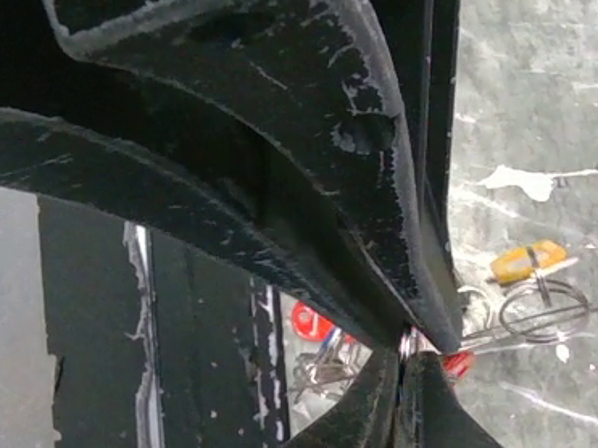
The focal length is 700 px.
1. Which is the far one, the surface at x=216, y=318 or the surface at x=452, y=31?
the surface at x=216, y=318
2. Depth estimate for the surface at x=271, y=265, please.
4.7 inches
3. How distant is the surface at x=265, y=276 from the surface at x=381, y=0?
2.0 inches
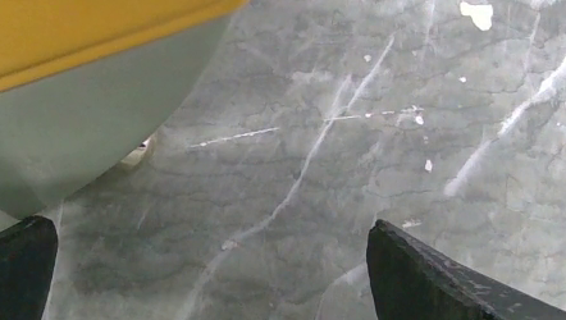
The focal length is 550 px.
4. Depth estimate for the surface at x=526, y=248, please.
7.1 inches
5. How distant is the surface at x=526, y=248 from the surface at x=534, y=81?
2.3 inches
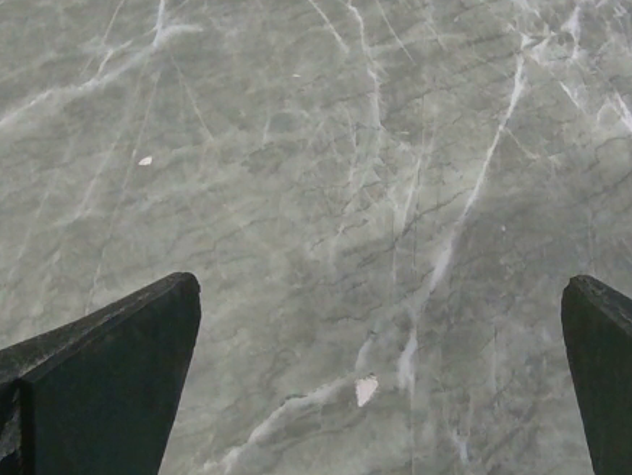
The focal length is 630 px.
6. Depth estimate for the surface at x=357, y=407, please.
8.4 inches
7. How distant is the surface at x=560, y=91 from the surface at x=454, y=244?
3.7 inches
